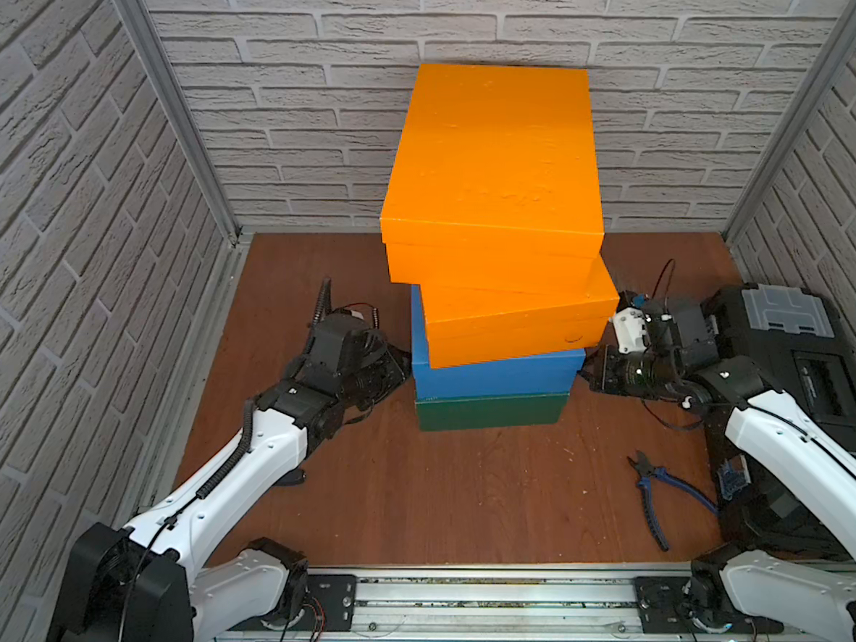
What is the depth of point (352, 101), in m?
1.021
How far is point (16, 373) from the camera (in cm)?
65.3
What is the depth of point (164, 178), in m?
0.990
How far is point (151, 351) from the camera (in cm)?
95.5
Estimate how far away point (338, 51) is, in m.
0.941
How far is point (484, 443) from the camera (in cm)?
91.5
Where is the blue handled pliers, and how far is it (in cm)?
(647, 471), 87.2 cm
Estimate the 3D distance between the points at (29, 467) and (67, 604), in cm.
37.0
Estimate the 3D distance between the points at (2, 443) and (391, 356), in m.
0.481
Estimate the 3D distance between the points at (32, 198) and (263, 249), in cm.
54.5
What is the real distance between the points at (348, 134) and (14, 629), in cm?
91.3
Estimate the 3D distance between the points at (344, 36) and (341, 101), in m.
0.131
